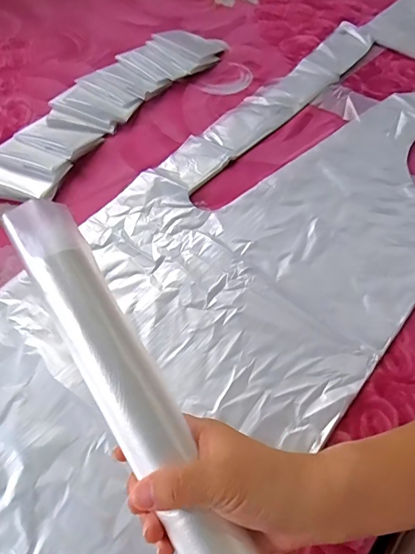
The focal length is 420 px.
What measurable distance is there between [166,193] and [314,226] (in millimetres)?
160

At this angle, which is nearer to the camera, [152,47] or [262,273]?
[262,273]

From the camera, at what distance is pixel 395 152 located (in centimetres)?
49.0

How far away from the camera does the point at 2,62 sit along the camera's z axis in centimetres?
57.1

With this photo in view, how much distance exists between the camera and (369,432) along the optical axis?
1.088 feet

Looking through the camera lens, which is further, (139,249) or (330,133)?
(330,133)

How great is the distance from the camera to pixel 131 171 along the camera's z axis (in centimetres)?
47.7

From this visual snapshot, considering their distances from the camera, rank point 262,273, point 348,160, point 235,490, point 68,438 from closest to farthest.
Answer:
point 235,490
point 68,438
point 262,273
point 348,160

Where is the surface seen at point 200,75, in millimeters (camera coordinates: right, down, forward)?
(-9, -265, 559)

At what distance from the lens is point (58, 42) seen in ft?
1.967

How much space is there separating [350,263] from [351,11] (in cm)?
47.4

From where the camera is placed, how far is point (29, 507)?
0.293 meters

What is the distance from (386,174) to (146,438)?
395mm

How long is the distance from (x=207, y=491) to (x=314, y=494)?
5.9cm

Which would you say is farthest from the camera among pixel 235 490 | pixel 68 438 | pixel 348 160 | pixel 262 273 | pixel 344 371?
pixel 348 160

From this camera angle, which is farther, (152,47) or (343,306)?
(152,47)

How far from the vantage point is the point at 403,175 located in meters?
0.474

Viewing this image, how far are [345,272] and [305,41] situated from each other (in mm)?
392

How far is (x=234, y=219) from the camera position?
1.426ft

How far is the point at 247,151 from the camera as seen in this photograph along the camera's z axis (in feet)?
1.627

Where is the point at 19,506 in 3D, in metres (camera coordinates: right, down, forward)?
(-0.133, 0.163, 0.293)

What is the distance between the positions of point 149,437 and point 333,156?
37.9 cm

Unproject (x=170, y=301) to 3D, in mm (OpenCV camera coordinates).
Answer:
(-34, 23, 385)
